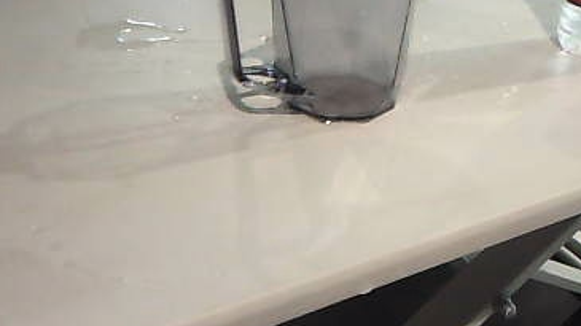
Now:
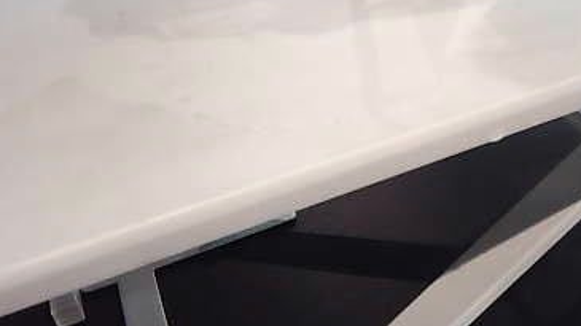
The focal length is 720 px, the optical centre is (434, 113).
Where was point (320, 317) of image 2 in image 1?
out of view
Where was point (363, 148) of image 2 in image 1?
[236, 303]
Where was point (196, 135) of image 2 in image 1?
[66, 287]
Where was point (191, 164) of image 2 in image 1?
[58, 318]
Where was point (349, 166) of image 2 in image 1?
[220, 321]
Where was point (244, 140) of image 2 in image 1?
[115, 293]
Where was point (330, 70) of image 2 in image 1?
[209, 219]
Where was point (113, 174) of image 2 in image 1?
out of view
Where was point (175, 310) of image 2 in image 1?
out of view
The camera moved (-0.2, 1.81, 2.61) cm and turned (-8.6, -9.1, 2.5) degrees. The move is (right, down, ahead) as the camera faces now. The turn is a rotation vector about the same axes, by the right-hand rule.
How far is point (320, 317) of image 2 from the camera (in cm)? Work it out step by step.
In image 1: out of view, so can't triangulate
Estimated depth ≈ 58.9 cm
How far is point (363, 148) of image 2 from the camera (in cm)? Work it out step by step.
In image 1: (236, 303)
Lens distortion: small
Corrected for the turn = (236, 303) rotated by (8.6, 9.1, -2.5) degrees = (364, 193)
Parallax in y = 193 − 148 = 45 px
Pixels from centre = 193 − 113 = 80 px
Depth = (focal length × move down − pixels from centre × move ahead) / parallax = (720 × 1.81 − 80 × 2.61) / 45 = (1303.2 − 208.8) / 45 = 1094.4 / 45 = 24.3 cm
